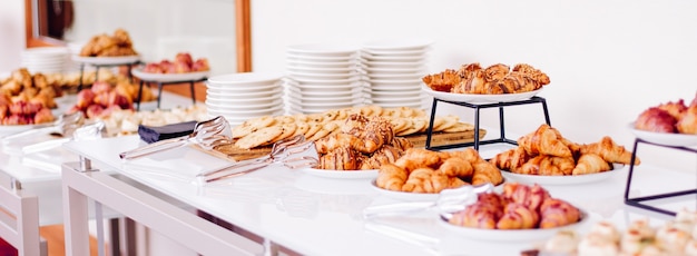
The stack of white plates located at (323,78) is roughly 20 centimetres across.
The longest side of the black metal stand located at (477,121) is approximately 26 centimetres.
Setting the croissant located at (548,166) against the white round plate located at (511,232), the bigger one is the white round plate.
Judging from the image, the metal serving tongs located at (440,204) is about 23 centimetres long.
Seen from the camera, the croissant located at (548,166) lies at a depth of 288 centimetres.
As the crow flies, the croissant located at (548,166) to the white round plate located at (511,232) is 46 centimetres.
